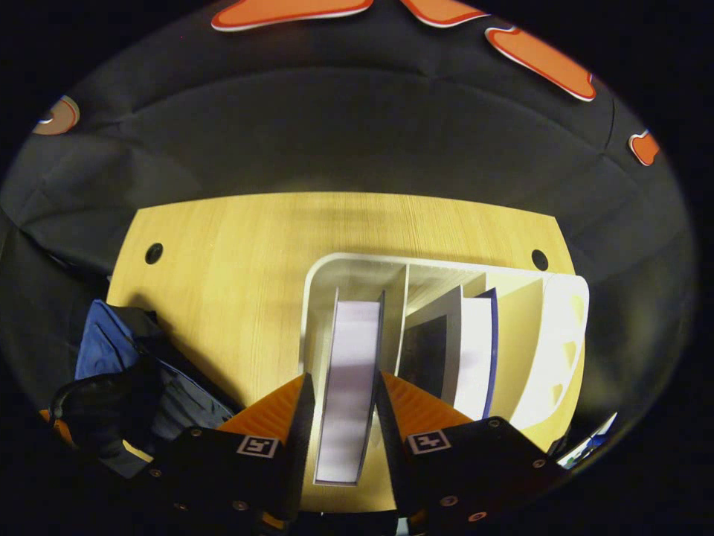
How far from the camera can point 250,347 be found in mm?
340

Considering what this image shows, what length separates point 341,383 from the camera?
142 mm

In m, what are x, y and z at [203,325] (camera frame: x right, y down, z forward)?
(-0.269, 0.115, 0.347)

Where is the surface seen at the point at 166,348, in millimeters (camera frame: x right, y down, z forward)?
(-306, 148, 274)

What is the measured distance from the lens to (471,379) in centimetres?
12.3

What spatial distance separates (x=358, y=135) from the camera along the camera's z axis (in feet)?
0.87

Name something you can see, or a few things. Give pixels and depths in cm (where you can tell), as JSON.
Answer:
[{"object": "schoolbag", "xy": [107, 345]}, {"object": "book", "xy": [355, 335], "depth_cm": 15.9}]

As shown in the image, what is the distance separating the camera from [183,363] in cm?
27.3

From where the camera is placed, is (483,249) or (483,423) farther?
(483,249)

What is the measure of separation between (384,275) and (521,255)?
0.38 meters

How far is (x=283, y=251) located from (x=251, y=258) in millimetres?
61

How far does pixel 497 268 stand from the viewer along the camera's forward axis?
8.49 inches

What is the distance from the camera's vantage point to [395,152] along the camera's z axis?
30.6cm

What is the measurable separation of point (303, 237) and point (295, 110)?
0.829 ft

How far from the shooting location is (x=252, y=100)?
17.9cm

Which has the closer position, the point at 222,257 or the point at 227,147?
the point at 227,147

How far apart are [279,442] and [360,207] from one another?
16.97 inches

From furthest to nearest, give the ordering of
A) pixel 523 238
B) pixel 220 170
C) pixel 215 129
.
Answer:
pixel 523 238 > pixel 220 170 > pixel 215 129
